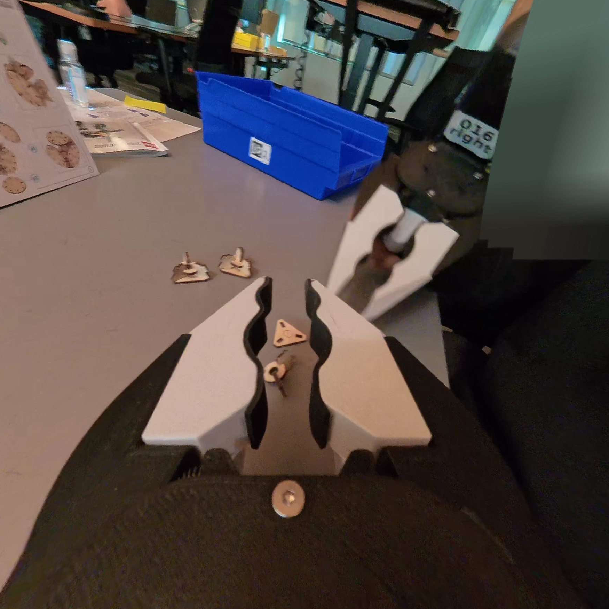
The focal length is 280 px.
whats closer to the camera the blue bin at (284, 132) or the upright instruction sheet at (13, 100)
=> The upright instruction sheet.
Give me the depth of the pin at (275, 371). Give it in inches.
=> About 8.0 inches from the camera.
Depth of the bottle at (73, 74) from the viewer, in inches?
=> About 18.4 inches from the camera.
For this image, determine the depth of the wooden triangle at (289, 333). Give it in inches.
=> The wooden triangle at (289, 333) sits about 9.2 inches away.
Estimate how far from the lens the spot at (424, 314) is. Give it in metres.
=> It's 0.314 metres away.
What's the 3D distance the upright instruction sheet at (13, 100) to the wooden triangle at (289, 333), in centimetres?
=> approx 34.4 centimetres
